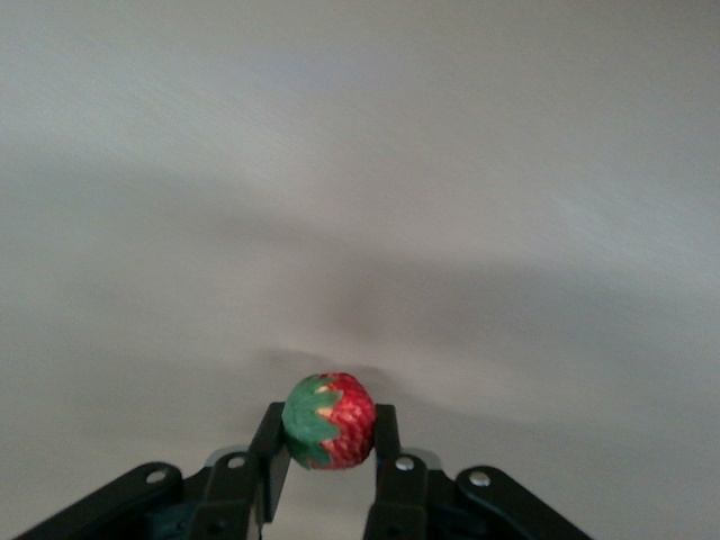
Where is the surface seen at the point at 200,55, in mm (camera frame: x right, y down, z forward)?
(-56, -74, 148)

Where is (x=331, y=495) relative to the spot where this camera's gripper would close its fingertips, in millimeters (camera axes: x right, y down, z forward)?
(-2, 30, 11)

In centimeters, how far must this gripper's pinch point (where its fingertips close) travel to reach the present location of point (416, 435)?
3.3

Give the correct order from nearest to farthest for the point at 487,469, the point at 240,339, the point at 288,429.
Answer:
the point at 487,469 < the point at 288,429 < the point at 240,339

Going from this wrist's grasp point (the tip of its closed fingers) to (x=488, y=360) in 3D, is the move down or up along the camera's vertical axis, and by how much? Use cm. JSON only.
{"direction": "up", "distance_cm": 2.6}

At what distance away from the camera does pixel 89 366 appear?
0.17m

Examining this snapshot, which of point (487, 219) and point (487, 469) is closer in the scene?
point (487, 469)

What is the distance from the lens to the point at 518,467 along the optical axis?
0.566 ft

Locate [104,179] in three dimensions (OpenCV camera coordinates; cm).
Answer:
(-9.2, -3.3, 15.4)

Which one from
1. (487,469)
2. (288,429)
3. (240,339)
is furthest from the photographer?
(240,339)

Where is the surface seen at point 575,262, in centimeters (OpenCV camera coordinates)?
(7.9, -0.3, 16.0)

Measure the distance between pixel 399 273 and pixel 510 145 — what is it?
0.06 meters

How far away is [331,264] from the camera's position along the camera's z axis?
160 millimetres

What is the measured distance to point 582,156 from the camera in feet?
0.51

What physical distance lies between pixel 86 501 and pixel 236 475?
0.03 metres

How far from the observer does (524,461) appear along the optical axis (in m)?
0.17

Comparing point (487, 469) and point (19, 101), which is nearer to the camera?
point (487, 469)

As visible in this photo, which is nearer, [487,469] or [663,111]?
[487,469]

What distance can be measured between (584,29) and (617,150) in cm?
4.3

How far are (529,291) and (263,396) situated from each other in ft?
0.36

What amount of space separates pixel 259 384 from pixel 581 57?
6.51 inches

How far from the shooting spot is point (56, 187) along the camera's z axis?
0.15m

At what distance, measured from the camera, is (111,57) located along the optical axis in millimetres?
148

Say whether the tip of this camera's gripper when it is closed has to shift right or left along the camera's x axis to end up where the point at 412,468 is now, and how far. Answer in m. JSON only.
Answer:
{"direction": "right", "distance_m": 0.024}

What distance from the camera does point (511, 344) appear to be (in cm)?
16.5

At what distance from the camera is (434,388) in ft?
0.55

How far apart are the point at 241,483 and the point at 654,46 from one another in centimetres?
19.0
